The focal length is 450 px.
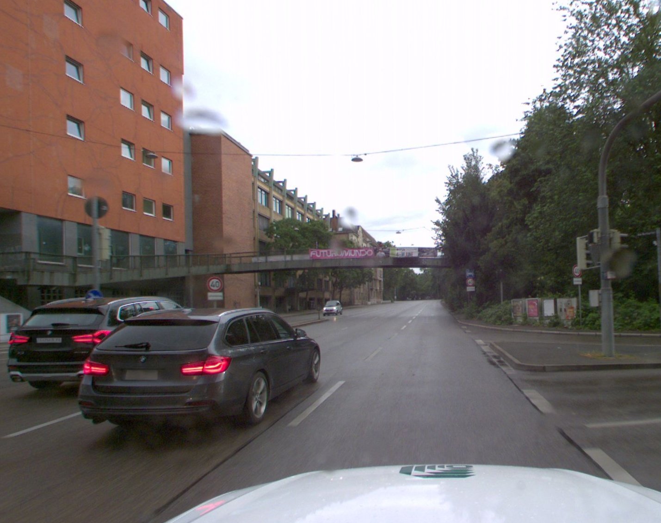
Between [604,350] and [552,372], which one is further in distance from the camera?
[604,350]

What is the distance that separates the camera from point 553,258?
26.9m

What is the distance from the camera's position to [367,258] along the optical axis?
42.8 m

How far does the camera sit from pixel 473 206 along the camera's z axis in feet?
103

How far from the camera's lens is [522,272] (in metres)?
27.3

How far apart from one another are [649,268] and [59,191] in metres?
35.7

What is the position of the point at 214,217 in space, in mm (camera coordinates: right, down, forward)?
(-10921, -4222, 49508)

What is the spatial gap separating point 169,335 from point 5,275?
27849mm

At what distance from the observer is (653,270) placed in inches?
830

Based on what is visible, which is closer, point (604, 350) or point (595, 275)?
point (604, 350)

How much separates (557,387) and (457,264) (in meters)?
25.5

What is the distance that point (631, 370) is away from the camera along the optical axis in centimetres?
809

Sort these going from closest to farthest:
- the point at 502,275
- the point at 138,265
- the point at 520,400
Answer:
the point at 520,400
the point at 502,275
the point at 138,265

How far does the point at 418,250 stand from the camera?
42073 mm

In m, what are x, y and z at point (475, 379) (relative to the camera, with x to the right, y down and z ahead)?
(2.76, 2.21, 8.04)

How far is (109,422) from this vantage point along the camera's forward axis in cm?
457

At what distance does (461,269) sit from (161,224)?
1012 inches

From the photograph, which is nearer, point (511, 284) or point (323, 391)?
point (323, 391)

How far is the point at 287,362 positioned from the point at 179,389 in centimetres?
240

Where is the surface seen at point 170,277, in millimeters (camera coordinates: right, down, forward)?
(-11465, 1354, 37585)

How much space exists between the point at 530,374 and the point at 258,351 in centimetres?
555

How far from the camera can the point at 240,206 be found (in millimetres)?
54081

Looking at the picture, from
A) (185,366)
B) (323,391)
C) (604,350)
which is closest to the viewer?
(185,366)
